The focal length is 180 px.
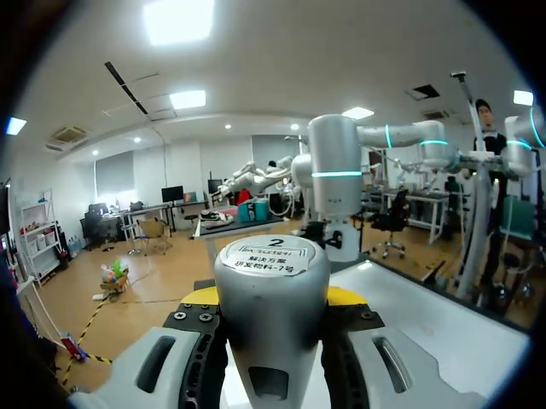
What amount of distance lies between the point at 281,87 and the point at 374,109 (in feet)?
7.41

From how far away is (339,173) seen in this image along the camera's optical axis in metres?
0.29

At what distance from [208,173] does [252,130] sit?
65.74 inches

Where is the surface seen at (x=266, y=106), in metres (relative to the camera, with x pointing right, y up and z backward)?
(-0.230, 2.189, -3.342)

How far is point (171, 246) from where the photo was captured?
318.9 centimetres

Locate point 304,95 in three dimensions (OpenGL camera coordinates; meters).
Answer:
(0.500, 2.171, -2.878)

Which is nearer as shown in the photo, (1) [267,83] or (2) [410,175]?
(1) [267,83]

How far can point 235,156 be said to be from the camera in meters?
4.93

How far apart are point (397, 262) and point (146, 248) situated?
448.2 cm

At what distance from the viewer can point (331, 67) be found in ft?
6.14

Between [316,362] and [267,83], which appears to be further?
[267,83]

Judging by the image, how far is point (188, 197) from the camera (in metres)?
4.34

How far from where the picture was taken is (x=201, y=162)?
4545 millimetres

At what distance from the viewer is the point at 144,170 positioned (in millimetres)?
3842

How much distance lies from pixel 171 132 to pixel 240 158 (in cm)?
211.7

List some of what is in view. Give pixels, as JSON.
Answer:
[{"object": "probe", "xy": [272, 272]}]

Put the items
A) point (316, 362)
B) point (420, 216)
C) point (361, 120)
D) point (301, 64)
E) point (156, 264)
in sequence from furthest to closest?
point (361, 120) → point (420, 216) → point (156, 264) → point (301, 64) → point (316, 362)

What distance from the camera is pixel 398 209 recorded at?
2.04 meters
